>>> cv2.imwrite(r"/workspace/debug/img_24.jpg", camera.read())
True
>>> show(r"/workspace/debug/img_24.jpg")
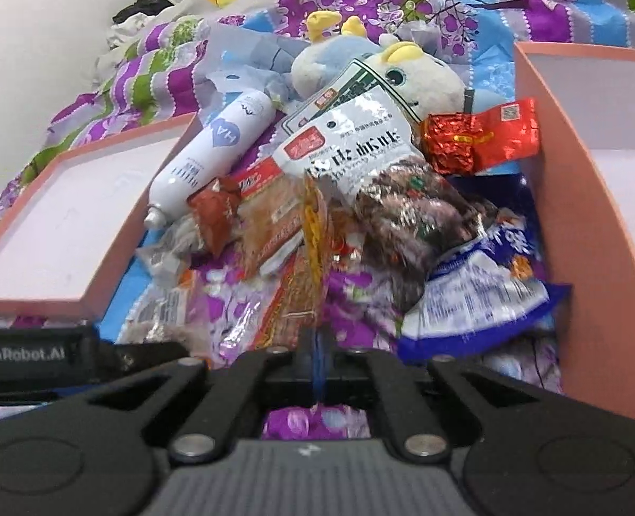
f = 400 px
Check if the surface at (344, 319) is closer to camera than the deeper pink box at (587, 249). Nope.
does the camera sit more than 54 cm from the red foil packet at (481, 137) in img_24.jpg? Nope.
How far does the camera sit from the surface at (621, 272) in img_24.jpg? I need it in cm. Approx. 12.5 cm.
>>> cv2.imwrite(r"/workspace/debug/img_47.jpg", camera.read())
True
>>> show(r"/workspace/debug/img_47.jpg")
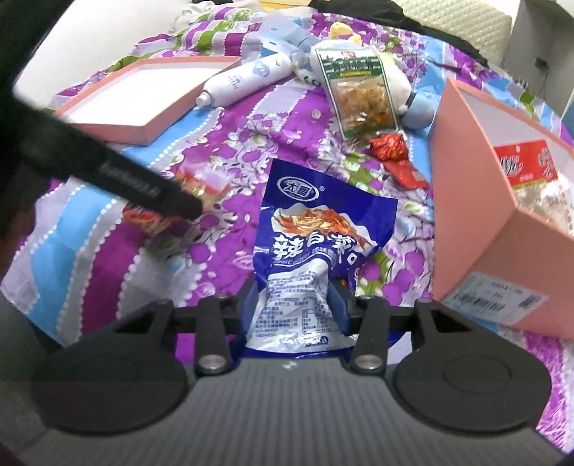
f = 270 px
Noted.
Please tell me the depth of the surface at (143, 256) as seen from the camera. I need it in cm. Approx. 20.6 cm.
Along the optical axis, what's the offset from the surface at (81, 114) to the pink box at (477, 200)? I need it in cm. Approx. -22.6 cm.
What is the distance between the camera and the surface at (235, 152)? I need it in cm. Approx. 32.4 cm.
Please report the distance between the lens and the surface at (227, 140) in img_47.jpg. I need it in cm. Approx. 33.7 cm.
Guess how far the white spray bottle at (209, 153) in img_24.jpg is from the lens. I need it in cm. Approx. 41.8 cm.
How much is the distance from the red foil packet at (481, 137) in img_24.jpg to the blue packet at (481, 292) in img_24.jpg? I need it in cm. Approx. 13.0 cm.
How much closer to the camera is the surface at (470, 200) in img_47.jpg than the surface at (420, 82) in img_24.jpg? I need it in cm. 14.7 cm.
